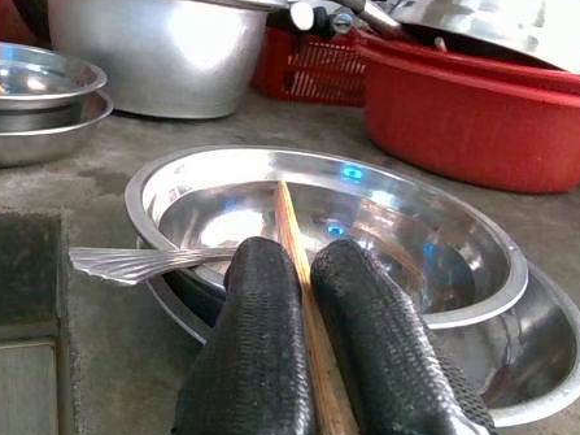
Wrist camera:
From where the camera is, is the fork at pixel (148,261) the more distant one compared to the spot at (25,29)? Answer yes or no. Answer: no
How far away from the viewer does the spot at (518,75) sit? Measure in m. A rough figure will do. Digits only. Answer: 0.40
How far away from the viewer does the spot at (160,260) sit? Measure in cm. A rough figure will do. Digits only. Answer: 16
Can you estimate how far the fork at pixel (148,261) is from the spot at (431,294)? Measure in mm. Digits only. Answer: 128
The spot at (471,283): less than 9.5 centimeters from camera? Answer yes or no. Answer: no
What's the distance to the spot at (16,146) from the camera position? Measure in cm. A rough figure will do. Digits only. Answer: 30
